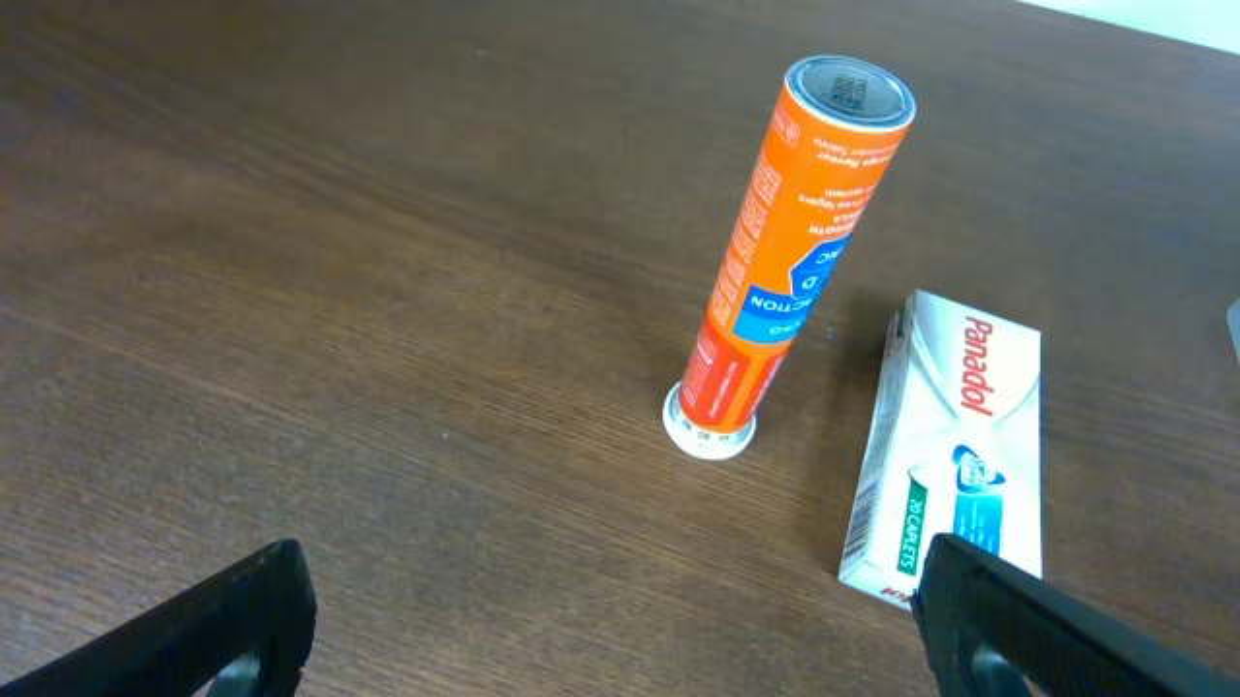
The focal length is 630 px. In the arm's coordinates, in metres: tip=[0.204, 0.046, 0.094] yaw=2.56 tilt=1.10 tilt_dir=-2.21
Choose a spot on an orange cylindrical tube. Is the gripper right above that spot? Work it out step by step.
Orange cylindrical tube: at (845, 107)
Where the gripper would land: (578, 687)
Gap right in the picture ≈ 0.045 m
Gap up in the picture ≈ 0.088 m
Picture right, in the arm's axes = (cos(yaw), sin(yaw)) = (cos(2.56), sin(2.56)) = (-0.836, 0.549)
Picture up, in the arm's axes = (-sin(yaw), cos(yaw)) = (-0.549, -0.836)
Move = gap right × picture right + gap up × picture up = 0.045 × (-0.836, 0.549) + 0.088 × (-0.549, -0.836) = (-0.086, -0.049) m
Target = tip + move = (0.204, 0.046) + (-0.086, -0.049) = (0.118, -0.003) m
Distance to move = √((-0.086)² + (-0.049)²) = 0.099 m
Lined up (within 0.02 m)? 0.099 ≥ 0.02, so no
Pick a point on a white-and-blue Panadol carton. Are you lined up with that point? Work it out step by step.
White-and-blue Panadol carton: at (950, 467)
Where the gripper would land: (578, 687)
Gap right in the picture ≈ 0.118 m
Gap up in the picture ≈ 0.062 m
Picture right, in the arm's axes = (cos(yaw), sin(yaw)) = (cos(2.56), sin(2.56)) = (-0.836, 0.549)
Picture up, in the arm's axes = (-sin(yaw), cos(yaw)) = (-0.549, -0.836)
Move = gap right × picture right + gap up × picture up = 0.118 × (-0.836, 0.549) + 0.062 × (-0.549, -0.836) = (-0.133, 0.013) m
Target = tip + move = (0.204, 0.046) + (-0.133, 0.013) = (0.071, 0.059) m
Distance to move = √((-0.133)² + 0.013²) = 0.134 m
Lined up (within 0.02 m)? 0.134 ≥ 0.02, so no
